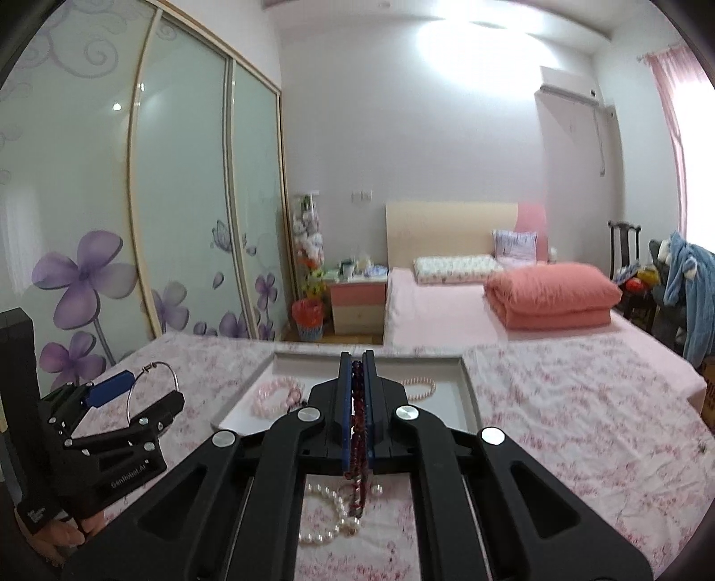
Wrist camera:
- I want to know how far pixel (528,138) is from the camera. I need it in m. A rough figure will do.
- approximately 1.9 metres
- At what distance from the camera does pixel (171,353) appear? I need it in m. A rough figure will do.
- approximately 0.5 metres
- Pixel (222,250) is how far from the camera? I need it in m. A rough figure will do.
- approximately 1.5 metres
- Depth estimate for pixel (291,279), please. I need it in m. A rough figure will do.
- approximately 2.5 metres
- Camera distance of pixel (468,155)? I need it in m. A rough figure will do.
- approximately 2.0 metres
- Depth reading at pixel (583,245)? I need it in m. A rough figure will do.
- approximately 2.1 metres
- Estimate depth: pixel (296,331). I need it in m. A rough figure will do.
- approximately 2.4 metres
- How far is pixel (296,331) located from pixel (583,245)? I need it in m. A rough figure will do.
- approximately 2.9 metres
